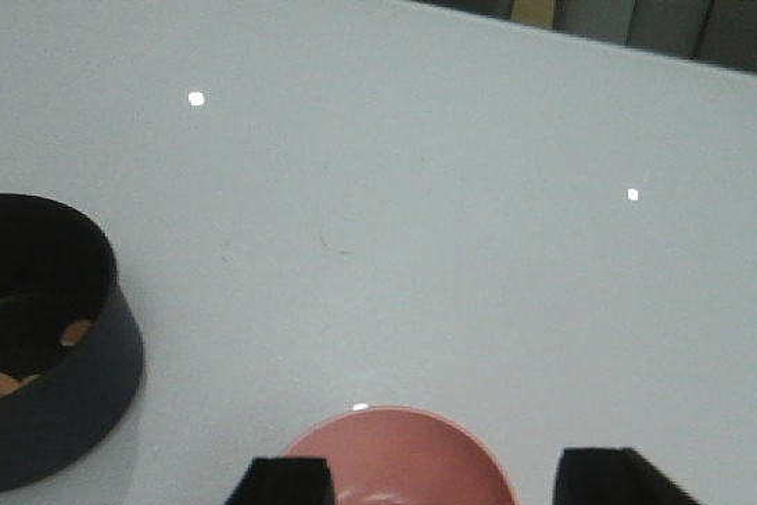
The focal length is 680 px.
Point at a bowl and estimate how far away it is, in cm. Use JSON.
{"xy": [64, 333], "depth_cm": 46.7}
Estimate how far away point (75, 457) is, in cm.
40.3
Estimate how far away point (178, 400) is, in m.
0.440
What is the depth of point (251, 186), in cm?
58.0
